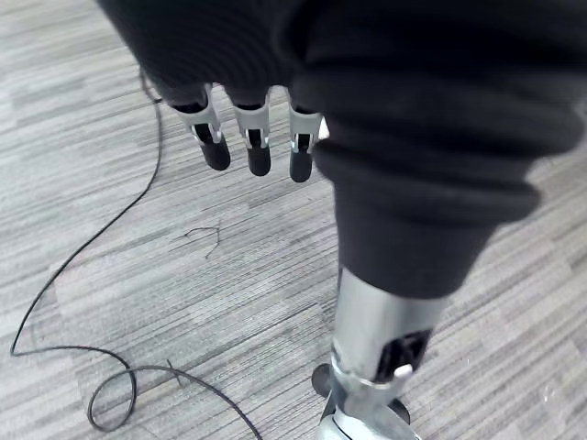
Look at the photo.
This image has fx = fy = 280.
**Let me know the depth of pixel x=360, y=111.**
9.4 cm

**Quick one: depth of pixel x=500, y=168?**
9.2 cm

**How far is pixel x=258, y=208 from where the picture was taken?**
65.8 cm

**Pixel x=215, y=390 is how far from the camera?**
51.8 cm

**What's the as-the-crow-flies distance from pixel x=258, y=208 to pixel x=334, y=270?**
23.0 cm

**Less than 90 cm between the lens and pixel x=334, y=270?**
Yes

